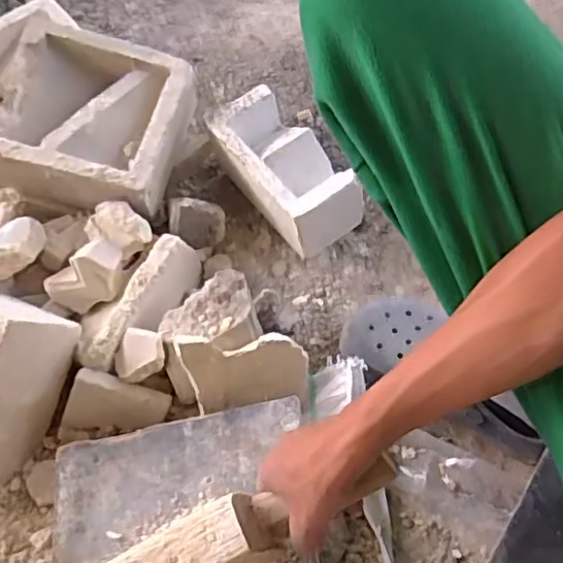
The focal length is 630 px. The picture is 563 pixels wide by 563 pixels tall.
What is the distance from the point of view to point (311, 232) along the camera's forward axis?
2.561 ft

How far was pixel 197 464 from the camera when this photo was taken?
2.091ft

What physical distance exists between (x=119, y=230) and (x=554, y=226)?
54.0 cm

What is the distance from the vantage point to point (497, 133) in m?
0.396

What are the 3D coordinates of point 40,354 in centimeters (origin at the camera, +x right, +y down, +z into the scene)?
(-24.1, 7.5, 69.8)

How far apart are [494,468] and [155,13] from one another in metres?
0.872

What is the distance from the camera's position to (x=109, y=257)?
75.9 cm

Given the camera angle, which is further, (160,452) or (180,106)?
(180,106)

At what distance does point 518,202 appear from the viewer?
0.400 meters

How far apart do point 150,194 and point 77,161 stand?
86mm

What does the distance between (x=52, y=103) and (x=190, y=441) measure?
463 millimetres

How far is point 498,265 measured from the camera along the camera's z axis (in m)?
0.408

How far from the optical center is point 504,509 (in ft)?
2.067

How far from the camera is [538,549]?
50.2 cm

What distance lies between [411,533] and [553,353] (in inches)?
13.15

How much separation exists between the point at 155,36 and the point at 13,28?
0.647ft

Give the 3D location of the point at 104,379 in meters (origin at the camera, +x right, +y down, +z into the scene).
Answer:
(-0.179, 0.103, 0.699)

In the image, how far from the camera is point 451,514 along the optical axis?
2.097 feet

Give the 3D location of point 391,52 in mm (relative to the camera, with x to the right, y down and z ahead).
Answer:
(69, -143, 388)
